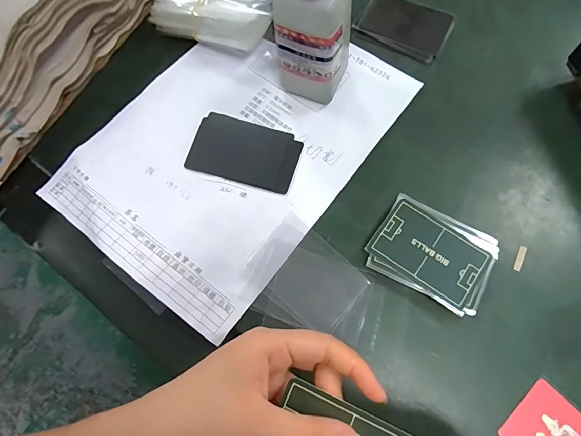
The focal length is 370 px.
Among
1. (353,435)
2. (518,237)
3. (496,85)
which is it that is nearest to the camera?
(353,435)

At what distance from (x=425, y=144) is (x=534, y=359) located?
0.638 feet

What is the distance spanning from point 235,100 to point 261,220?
12.4cm

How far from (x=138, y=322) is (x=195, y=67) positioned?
0.799 feet

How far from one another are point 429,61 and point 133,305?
0.35 metres

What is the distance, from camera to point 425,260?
283mm

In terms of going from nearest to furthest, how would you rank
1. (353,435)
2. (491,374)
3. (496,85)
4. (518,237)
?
(353,435)
(491,374)
(518,237)
(496,85)

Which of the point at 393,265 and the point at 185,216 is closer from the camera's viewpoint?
the point at 393,265

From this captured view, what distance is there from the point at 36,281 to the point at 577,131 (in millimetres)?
1328

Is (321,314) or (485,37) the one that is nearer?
(321,314)

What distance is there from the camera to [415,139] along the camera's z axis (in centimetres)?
33.2

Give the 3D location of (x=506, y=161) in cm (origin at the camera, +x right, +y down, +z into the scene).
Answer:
(19.4, -5.0, 32.0)

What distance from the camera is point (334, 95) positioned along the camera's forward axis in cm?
35.1

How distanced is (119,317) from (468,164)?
331 mm

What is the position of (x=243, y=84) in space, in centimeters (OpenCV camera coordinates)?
(-4.4, -12.8, 36.3)

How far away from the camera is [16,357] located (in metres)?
1.08

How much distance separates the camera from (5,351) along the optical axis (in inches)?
42.86

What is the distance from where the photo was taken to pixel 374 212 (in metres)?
0.31

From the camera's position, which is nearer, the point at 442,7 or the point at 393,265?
the point at 393,265

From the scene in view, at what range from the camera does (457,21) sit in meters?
0.37

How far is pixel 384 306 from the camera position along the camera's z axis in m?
0.29

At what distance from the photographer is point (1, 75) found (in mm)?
310

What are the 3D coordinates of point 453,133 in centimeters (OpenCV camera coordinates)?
(15.1, -7.8, 33.2)
